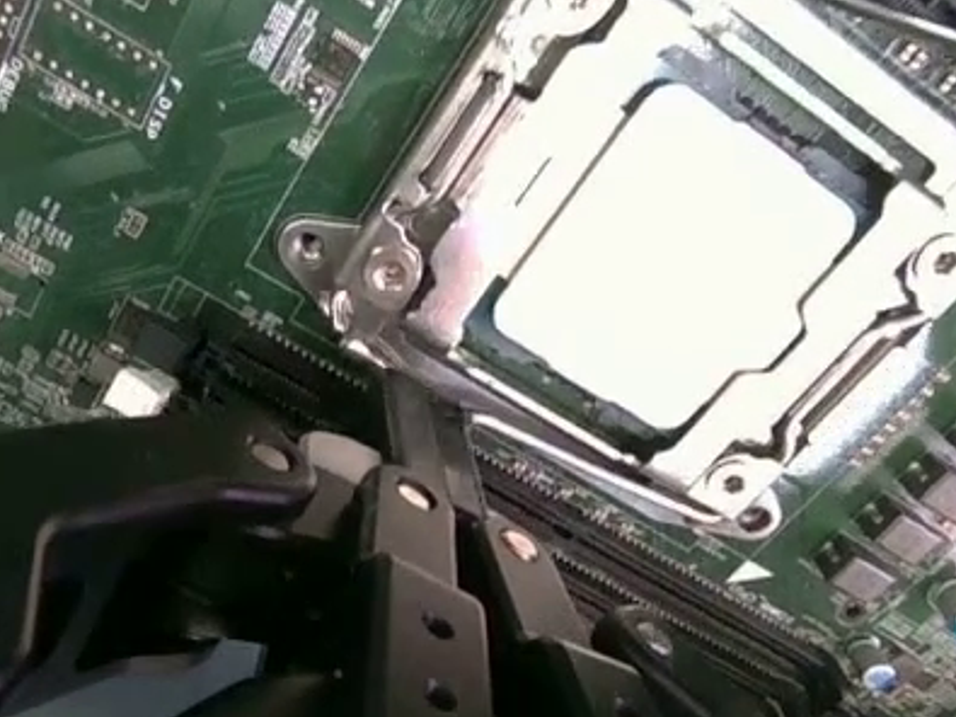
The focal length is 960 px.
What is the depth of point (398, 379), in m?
0.155
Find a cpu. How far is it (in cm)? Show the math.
Pixel: (695, 243)
Edges: (591, 390), (774, 143)
Apparent span = sqrt((774 - 591)^2 + (390 - 143)^2) = 307 px
Real span ≈ 4.4 cm
Depth = focal length * real span / apparent span = 960 * 4.4 / 307 = 13.8 cm
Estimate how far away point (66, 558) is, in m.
0.087
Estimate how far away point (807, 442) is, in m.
0.162
